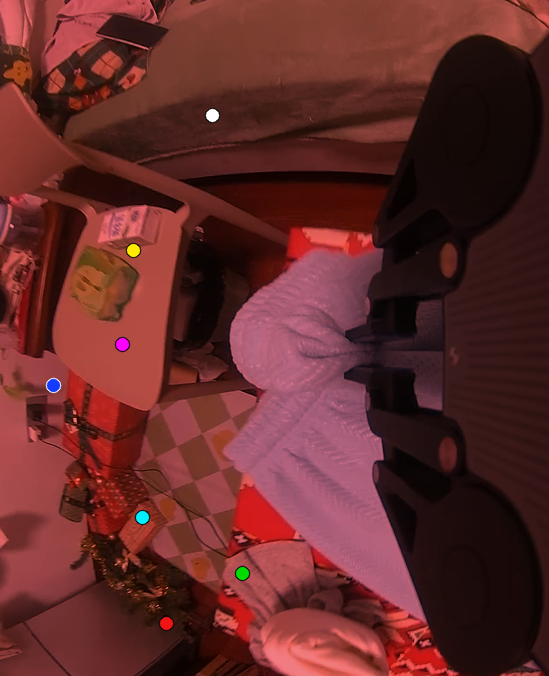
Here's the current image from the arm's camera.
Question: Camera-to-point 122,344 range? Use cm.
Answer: 50.9

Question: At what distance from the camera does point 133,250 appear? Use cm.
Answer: 50.9

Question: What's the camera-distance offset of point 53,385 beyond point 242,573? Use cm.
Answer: 68.8

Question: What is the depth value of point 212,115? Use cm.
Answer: 50.3

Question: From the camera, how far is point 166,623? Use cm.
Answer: 97.4

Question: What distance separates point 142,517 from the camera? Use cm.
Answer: 101.8

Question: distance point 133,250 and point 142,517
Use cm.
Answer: 98.8

